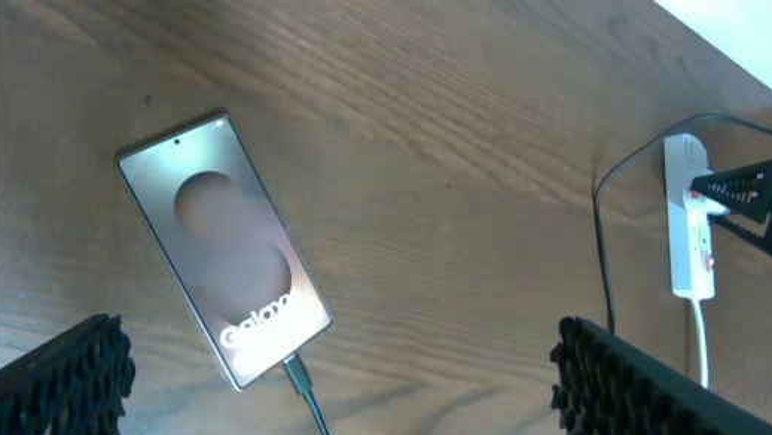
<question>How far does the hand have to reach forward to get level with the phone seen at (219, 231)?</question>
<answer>18.9 cm</answer>
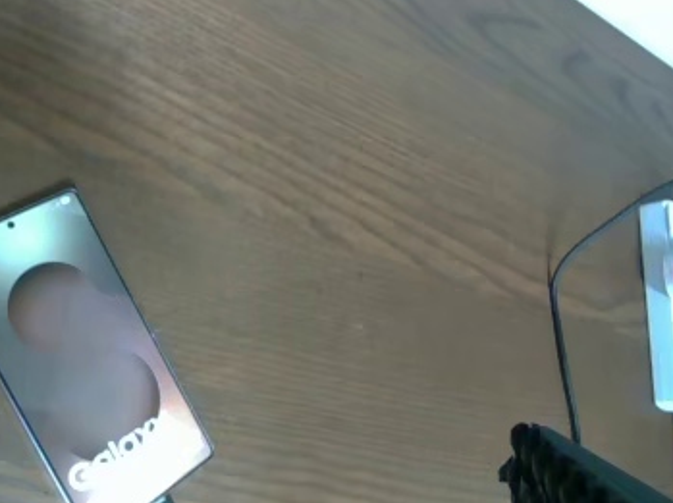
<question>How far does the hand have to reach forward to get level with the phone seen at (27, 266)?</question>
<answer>19.8 cm</answer>
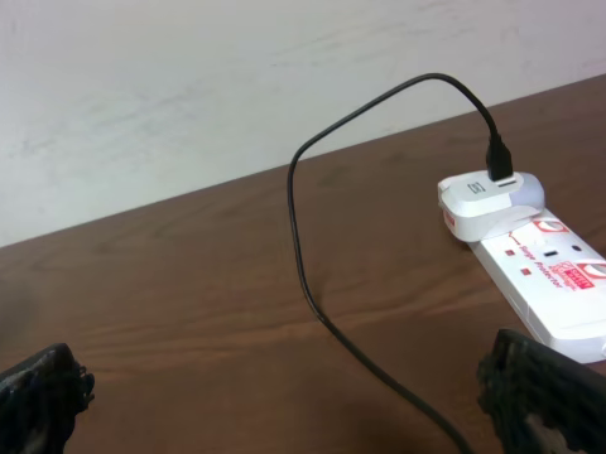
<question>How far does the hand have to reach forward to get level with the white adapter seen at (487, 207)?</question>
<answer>20.9 cm</answer>
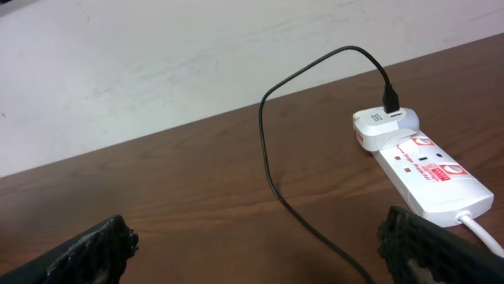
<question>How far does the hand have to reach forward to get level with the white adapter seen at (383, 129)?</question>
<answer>20.9 cm</answer>
